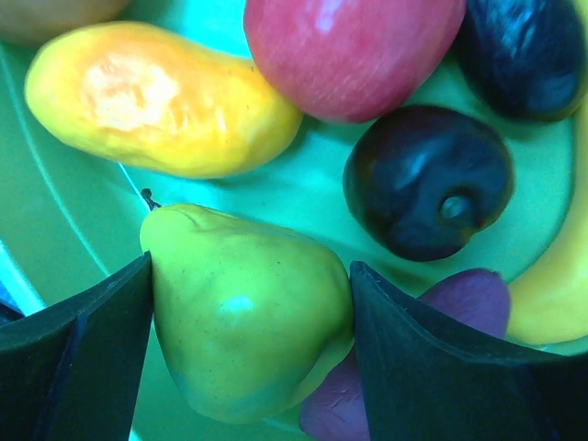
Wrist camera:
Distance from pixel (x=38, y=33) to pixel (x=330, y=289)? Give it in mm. About 169 millimeters.
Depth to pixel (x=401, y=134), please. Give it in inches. About 5.8 inches.
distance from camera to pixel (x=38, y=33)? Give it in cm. About 16.9 centimeters.
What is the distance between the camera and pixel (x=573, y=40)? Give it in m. About 0.154 meters.
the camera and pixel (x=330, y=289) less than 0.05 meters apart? No.
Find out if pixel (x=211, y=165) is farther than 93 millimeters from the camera Yes.
